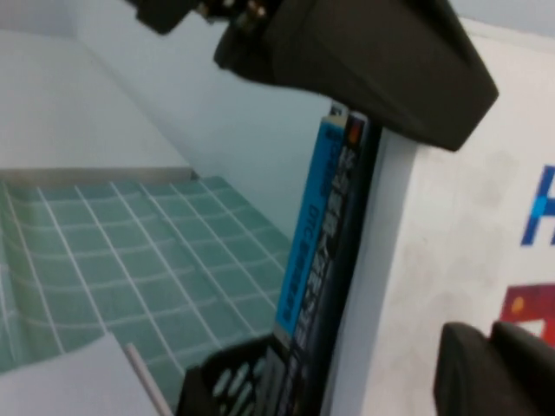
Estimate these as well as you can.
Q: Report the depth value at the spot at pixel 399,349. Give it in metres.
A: 0.21m
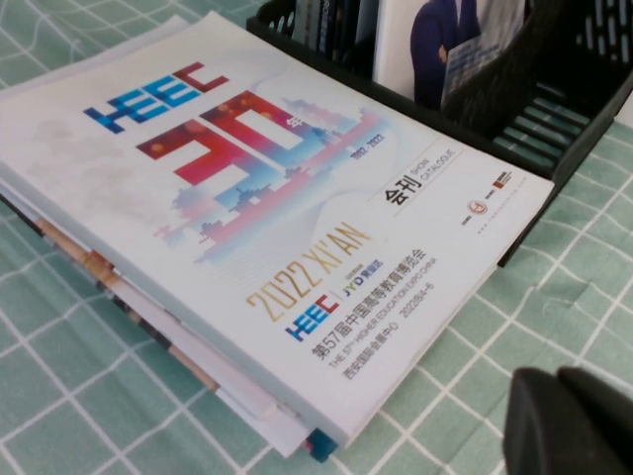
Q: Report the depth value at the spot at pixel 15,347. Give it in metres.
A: 0.35m
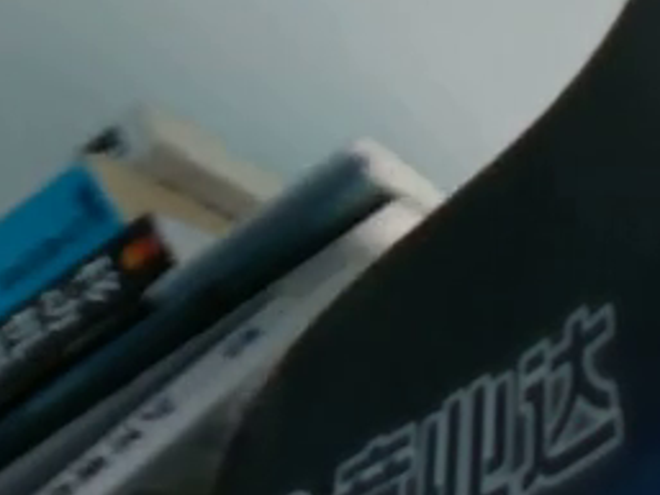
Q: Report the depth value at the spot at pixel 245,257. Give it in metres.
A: 0.32m
